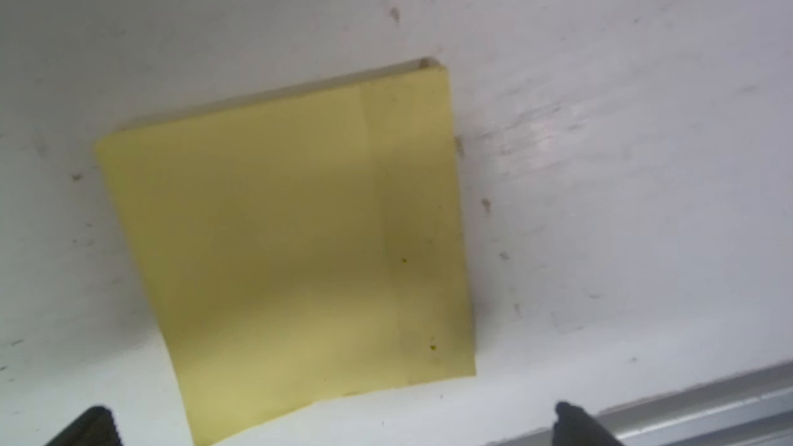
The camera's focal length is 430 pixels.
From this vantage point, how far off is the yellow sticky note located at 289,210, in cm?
10.3 cm

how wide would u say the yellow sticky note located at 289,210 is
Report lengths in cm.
8.1 cm

